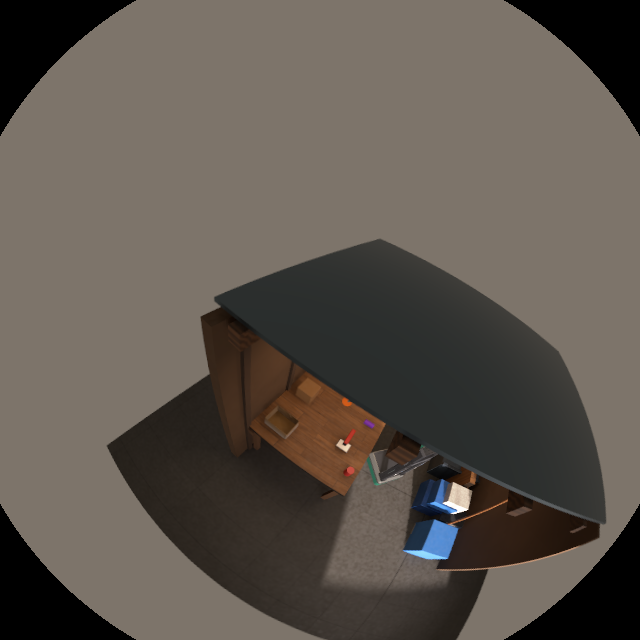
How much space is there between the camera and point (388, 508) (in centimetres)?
236.8

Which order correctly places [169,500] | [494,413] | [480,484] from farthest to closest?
[480,484] → [169,500] → [494,413]

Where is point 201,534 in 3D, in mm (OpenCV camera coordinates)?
(-1482, 2682, 1553)

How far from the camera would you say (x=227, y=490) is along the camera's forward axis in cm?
217.6

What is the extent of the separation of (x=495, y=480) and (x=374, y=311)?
1253 mm

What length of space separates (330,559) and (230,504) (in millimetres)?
1516

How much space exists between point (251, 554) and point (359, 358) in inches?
115.30

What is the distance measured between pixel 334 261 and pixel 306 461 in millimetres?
2103

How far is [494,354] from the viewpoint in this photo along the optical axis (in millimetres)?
1437

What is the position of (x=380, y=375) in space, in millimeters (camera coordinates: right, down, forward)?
(287, 264, 1008)

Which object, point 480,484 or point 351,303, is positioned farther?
point 480,484

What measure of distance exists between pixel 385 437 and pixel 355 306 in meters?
3.044

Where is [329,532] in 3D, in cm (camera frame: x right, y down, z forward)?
(12.6, 282.8, 199.7)

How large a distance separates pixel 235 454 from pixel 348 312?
2615 millimetres

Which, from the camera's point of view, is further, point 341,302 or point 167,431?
point 167,431

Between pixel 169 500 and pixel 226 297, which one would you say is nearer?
pixel 226 297

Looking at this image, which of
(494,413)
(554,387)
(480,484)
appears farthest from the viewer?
(480,484)

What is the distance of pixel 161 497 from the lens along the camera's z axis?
5.675ft

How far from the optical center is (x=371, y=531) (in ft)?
6.736

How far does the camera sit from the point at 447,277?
270.2cm

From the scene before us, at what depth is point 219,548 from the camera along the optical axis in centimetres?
147.9

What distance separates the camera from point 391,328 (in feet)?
4.412

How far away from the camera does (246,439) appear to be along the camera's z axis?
2.513m
